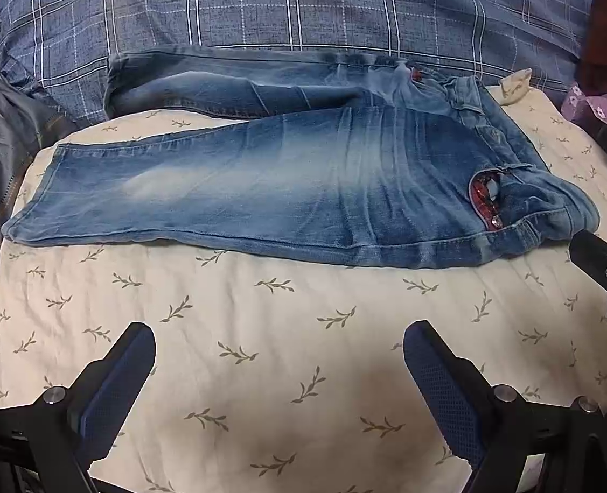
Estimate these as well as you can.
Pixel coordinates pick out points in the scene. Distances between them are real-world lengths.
How long would a straight line from the point at (x=65, y=266) to the point at (x=350, y=345) be?
10.9in
Estimate the camera's range to the point at (x=449, y=312).
9.4in
The point at (x=270, y=403) — depth?
7.8in
Ranking the point at (x=12, y=212) and the point at (x=350, y=345) by distance from the camera, which comes out farther?
The point at (x=12, y=212)
In this picture, how far from the camera is the point at (x=47, y=148)?
16.0in
camera to the point at (x=65, y=266) distance pls
10.7in
How far back from the lens is the point at (x=192, y=275)?
10.5in
Can you measure the point at (x=449, y=312) to the point at (x=12, y=212)?
19.6in
